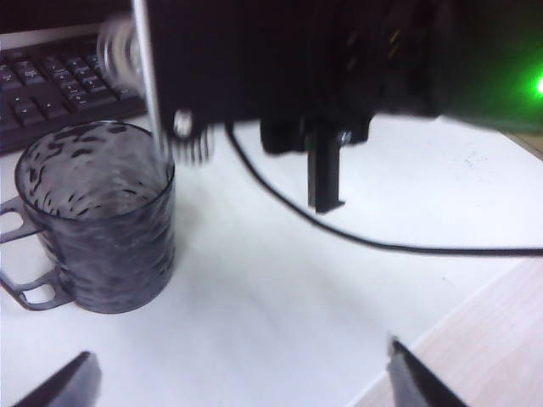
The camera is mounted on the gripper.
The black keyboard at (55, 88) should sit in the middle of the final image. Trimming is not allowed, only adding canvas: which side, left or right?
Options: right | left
left
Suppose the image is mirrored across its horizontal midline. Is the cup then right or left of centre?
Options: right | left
left
